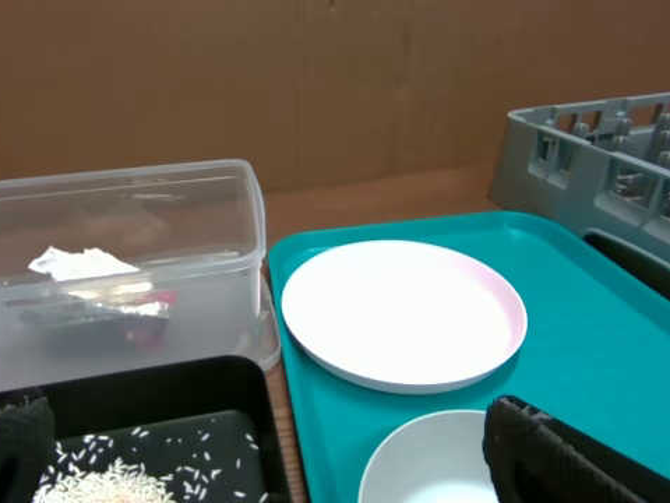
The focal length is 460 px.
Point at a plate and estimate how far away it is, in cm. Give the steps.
Position in the image: (404, 315)
Opposite edges: (284, 317), (525, 317)
Size in pixels = 525 − 284 = 241 px
Actual size ≈ 18.1 cm
Depth = focal length × actual size ÷ size in pixels = 460 × 18.1 ÷ 241 = 34.5 cm
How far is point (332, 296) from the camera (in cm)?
39.3
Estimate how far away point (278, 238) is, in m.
0.517
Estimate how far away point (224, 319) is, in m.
0.302
